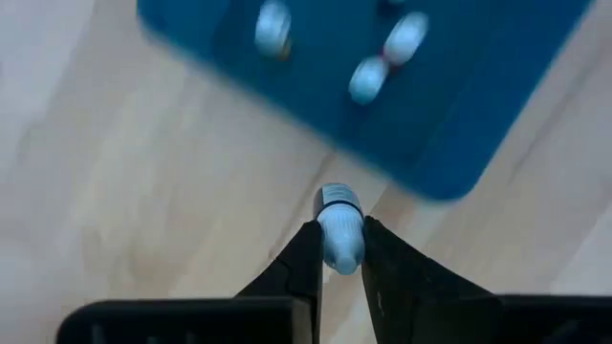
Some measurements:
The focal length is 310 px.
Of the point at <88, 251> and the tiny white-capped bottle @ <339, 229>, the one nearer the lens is the tiny white-capped bottle @ <339, 229>.
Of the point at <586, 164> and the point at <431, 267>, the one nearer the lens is the point at <431, 267>.
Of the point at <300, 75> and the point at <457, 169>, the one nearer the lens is the point at <457, 169>.
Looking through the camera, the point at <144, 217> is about 8.6 in away.
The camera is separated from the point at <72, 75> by 8.3 in.
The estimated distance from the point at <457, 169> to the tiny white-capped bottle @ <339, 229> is 4.3 in.
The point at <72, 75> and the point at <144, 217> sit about 4.3 in from each other.
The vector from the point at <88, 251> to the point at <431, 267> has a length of 9.6 in.
